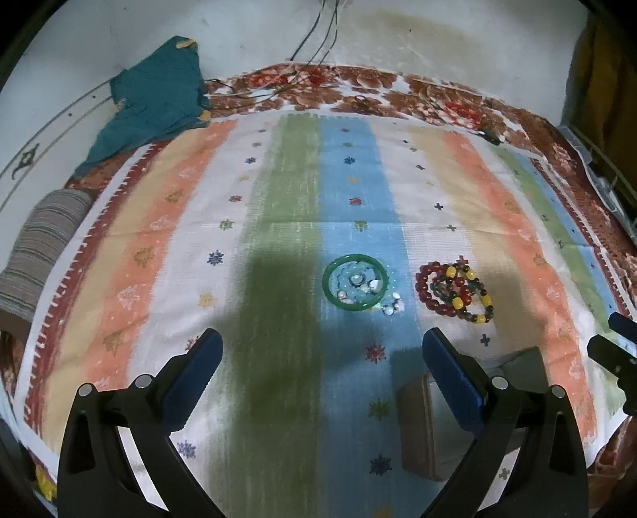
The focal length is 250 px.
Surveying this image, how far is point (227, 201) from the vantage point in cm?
35.5

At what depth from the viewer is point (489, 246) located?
31.7 centimetres

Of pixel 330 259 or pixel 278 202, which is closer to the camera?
pixel 330 259

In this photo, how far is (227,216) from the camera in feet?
1.097

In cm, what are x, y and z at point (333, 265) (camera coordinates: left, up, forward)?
(-1.3, -0.3, 29.3)

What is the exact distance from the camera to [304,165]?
41.4 cm

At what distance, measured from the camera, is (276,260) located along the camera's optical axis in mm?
294

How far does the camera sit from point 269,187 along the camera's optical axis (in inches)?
14.77

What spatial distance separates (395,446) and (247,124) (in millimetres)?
676

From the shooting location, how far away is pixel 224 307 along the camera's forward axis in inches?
9.99

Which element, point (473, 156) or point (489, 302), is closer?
point (489, 302)

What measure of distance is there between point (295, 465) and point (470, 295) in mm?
275

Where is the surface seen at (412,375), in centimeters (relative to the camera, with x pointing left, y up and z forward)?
(-9.1, -11.3, 21.7)

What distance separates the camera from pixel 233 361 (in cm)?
21.8

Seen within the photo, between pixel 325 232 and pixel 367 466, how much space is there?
27.7 cm

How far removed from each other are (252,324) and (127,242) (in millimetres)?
274

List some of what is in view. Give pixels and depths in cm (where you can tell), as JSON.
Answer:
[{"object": "stained white wall", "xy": [417, 35]}, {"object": "brown floral sheet", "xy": [378, 85], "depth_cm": 65.9}, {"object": "striped cloth", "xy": [278, 191], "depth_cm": 37.1}, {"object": "teal cloth", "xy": [155, 103], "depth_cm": 49.5}]

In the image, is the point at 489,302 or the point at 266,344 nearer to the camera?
the point at 266,344
